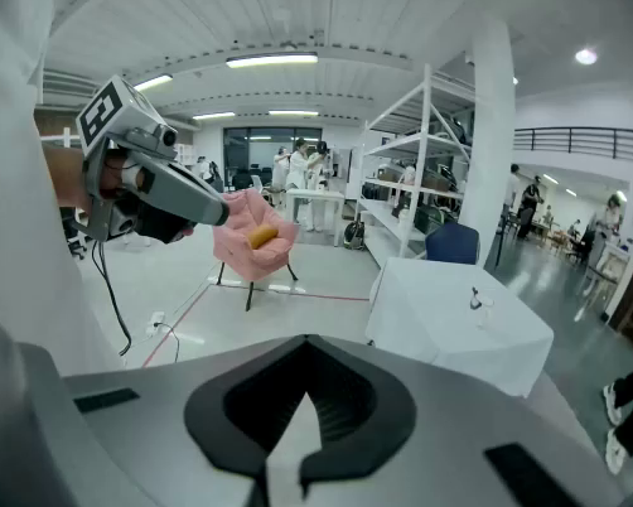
1. Of pixel (478, 168) and pixel (221, 91), which lies nearer to the camera?
pixel (478, 168)
2. Please report the distance between the lens and pixel (283, 270).
2.14 m
3. Quick one: pixel (260, 259) nearer the lens than pixel (349, 105)? Answer yes or no.
yes
4. Not the pixel distance, the real one: how far is pixel (221, 91) from pixel (407, 307)?
5.30 m
5. Next, the distance between pixel (251, 121) and pixel (283, 270).
5.51 m
6. What distance separates pixel (407, 307) from the camera?
0.70 m
